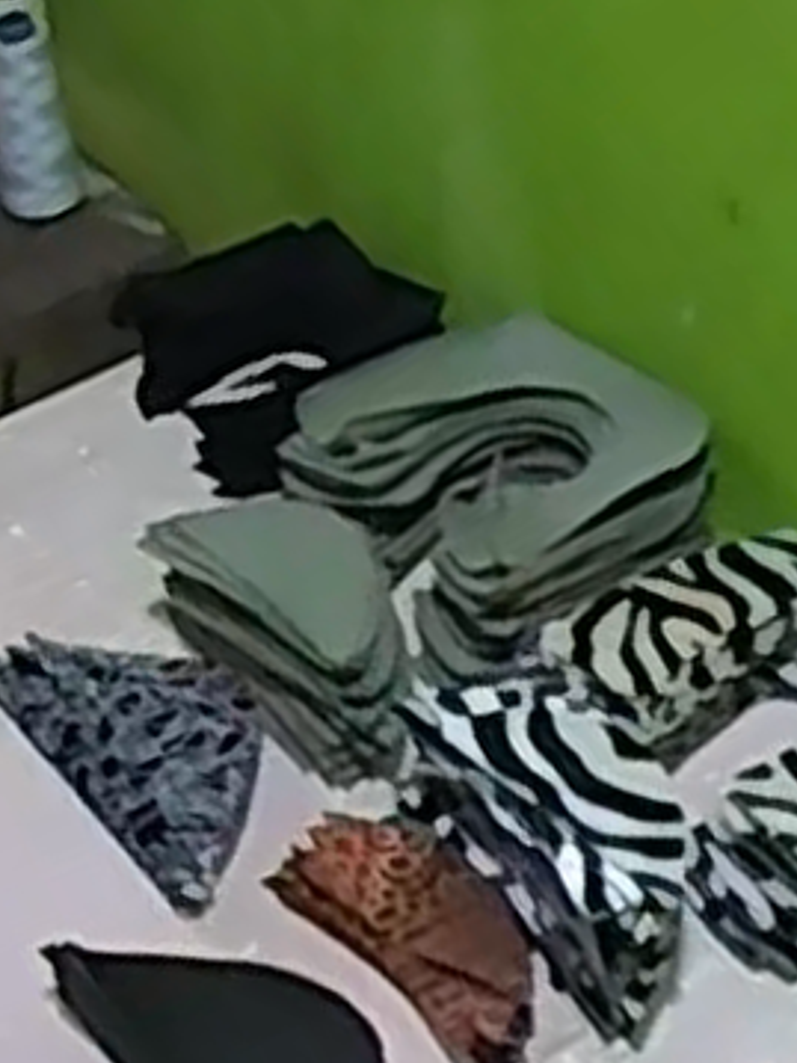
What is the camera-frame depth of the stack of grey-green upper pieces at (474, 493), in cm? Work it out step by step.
Opposite edges: (394, 575), (682, 393)
True size parallel to the image plane ≈ 14.3 cm
Size in the image = √((682 - 394)² + (575 - 393)²) = 341 px
Focal length ≈ 2110 px
Depth = focal length × true size / size in the image = 2110 × 14.3 / 341 = 88.5 cm
